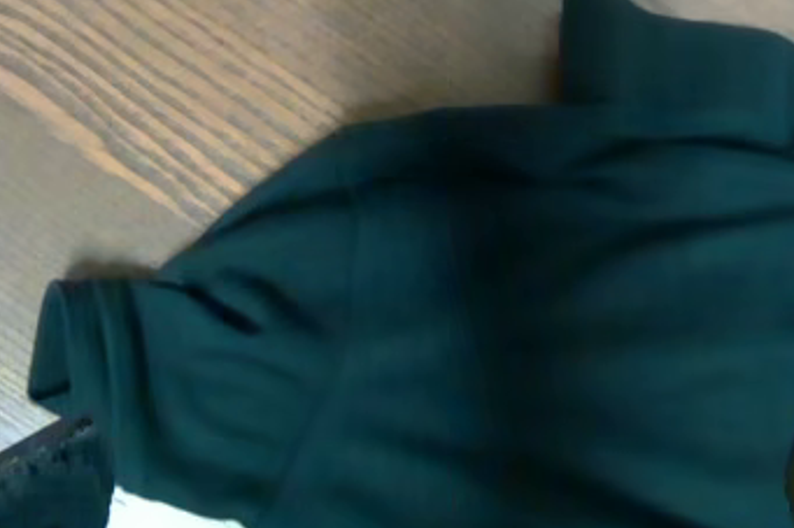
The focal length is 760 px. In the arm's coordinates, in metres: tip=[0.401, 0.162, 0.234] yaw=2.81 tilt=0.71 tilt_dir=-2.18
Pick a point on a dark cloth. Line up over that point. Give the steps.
Dark cloth: pixel (476, 368)
Where the gripper would land: (318, 382)
Offset right in the image: about 0.070 m
Offset up in the image: about 0.006 m
Image right, in the arm's axes = (cos(yaw), sin(yaw)) = (cos(2.81), sin(2.81)) = (-0.946, 0.326)
Image up, in the arm's axes = (-sin(yaw), cos(yaw)) = (-0.326, -0.946)
Move = offset right * image right + offset up * image up = 0.070 * (-0.946, 0.326) + 0.006 * (-0.326, -0.946) = (-0.068, 0.017) m
New position = tip + move = (0.401, 0.162) + (-0.068, 0.017) = (0.333, 0.179) m
Length of the move = sqrt((-0.068)^2 + 0.017^2) = 0.070 m
Lined up before the move (within 0.02 m)? 0.070 >= 0.02, so no
